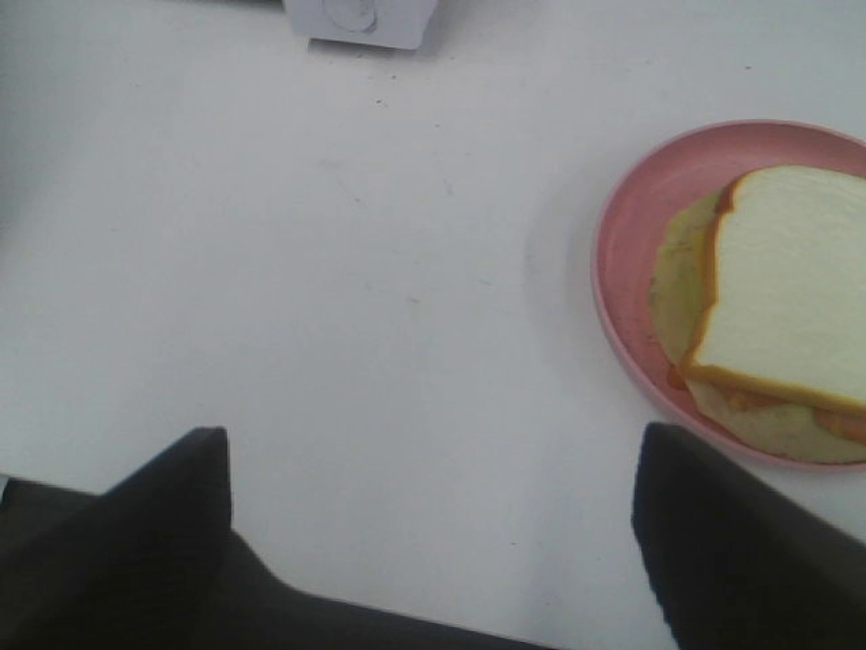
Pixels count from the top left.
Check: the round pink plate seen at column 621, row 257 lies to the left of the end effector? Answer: No.
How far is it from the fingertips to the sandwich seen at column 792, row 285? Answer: 28.7 cm.
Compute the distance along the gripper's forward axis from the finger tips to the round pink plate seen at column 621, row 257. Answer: 28.1 cm.
